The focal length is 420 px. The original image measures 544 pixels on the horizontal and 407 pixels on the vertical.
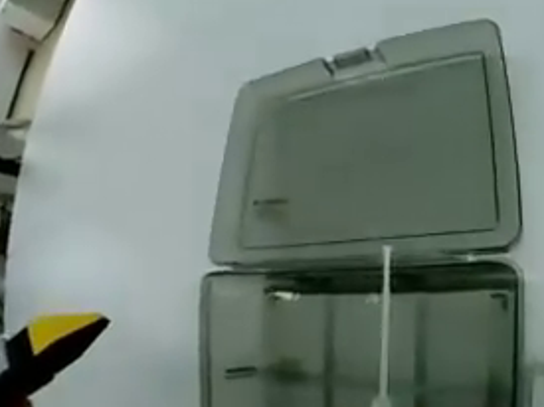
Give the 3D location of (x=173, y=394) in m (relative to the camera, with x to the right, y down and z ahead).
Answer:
(-0.083, 0.141, 0.293)

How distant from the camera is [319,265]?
0.602ft

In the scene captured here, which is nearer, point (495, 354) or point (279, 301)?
point (495, 354)

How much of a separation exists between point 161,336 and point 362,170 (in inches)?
8.30

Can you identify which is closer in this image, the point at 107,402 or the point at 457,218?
the point at 457,218

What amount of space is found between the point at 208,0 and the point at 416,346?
37.1 cm

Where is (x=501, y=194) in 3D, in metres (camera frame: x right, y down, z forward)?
(0.091, -0.005, 0.150)

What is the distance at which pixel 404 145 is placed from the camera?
19.3 centimetres

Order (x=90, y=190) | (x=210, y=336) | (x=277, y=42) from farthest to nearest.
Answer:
(x=90, y=190) → (x=277, y=42) → (x=210, y=336)

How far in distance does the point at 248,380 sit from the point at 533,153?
0.659ft

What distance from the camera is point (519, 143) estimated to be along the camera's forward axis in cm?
17.7

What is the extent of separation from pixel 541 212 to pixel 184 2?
0.41 meters

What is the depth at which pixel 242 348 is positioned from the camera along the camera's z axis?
9.15 inches

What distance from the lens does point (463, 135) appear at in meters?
0.17

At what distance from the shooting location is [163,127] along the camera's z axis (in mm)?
372

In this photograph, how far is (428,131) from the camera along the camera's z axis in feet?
0.61

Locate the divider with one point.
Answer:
[382, 315]

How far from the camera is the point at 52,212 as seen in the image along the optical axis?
0.52 meters
